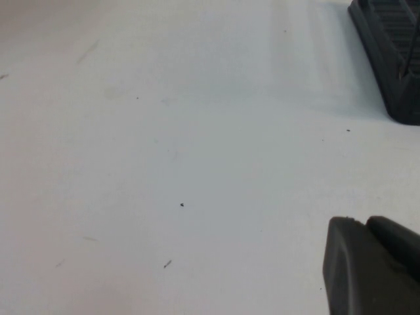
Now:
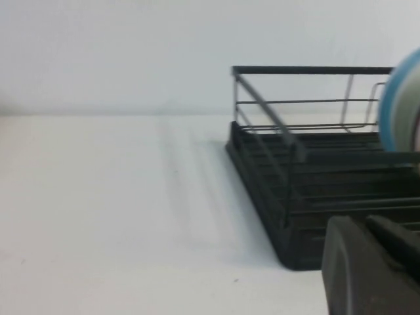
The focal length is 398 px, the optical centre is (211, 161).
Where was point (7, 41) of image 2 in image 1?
out of view
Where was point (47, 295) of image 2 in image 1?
[146, 107]
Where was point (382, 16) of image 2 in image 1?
out of view
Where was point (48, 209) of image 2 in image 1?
[142, 39]
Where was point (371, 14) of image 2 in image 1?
out of view
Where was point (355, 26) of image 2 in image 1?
out of view
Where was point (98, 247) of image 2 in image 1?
[191, 73]
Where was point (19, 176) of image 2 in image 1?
[113, 11]
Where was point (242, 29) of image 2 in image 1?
out of view
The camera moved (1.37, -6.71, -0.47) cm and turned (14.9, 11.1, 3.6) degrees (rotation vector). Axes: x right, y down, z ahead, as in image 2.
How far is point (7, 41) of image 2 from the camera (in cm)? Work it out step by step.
Match in image 1: out of view, so can't triangulate
Depth by eye ~ 65.0 cm
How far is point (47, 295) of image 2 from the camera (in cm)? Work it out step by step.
Match in image 1: (146, 107)
Lens distortion: small
Corrected for the turn = (146, 107) rotated by (-14.9, -11.1, -3.6) degrees = (63, 218)
Parallax in y = 218 - 295 = -77 px
Pixels from centre = 218 - 161 = 57 px
Depth = (focal length * move down - pixels from centre * move ahead) / parallax = (398 * (-6.71) - 57 * (-0.47)) / (-77) = (-2670.58 - (-26.79)) / (-77) = -2643.79 / (-77) = 34.3 cm
